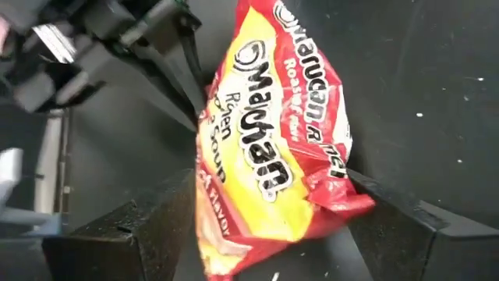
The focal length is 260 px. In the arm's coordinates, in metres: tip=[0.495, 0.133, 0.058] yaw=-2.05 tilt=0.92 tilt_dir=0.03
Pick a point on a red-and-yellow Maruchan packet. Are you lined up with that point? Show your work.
Red-and-yellow Maruchan packet: at (277, 197)
Where the gripper would land, going straight down: (272, 184)
Error right in the image ≈ 0.006 m
Error up in the image ≈ -0.007 m
Image right, in the arm's axes = (cos(yaw), sin(yaw)) = (cos(-2.05), sin(-2.05)) = (-0.461, -0.887)
Image up, in the arm's axes = (-sin(yaw), cos(yaw)) = (0.887, -0.461)
Move = error right × image right + error up × image up = 0.006 × (-0.461, -0.887) + (-0.007) × (0.887, -0.461) = (-0.009, -0.002) m
Target = tip + move = (0.495, 0.133) + (-0.009, -0.002) = (0.486, 0.131) m
Length of the move = √((-0.009)² + (-0.002)²) = 0.009 m
Lined up (within 0.02 m)? 0.009 < 0.02, so yes
